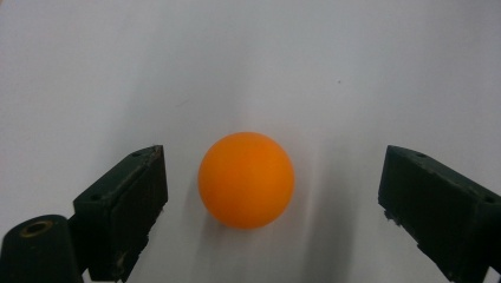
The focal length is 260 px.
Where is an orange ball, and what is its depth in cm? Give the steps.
Location: (246, 172)
Edges: (246, 132), (246, 228)
Size in the image = 228 − 132 = 96 px
Actual size ≈ 3.9 cm
Distance from the camera = focal length × actual size ÷ size in the image = 260 × 3.9 ÷ 96 = 10.6 cm
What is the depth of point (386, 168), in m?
0.092
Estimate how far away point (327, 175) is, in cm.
13.2
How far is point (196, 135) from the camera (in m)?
0.150
